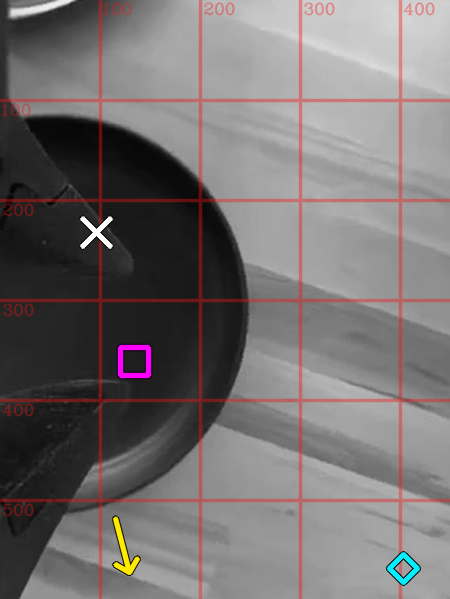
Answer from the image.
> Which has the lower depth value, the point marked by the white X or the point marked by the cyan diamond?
The point marked by the white X, it seems.
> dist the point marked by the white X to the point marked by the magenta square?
That's roughly 194 mm.
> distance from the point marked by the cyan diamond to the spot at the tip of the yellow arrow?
Straight line: 146 mm.
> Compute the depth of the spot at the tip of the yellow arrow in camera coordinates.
That's 268 mm.
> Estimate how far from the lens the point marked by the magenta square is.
The depth is 271 mm.
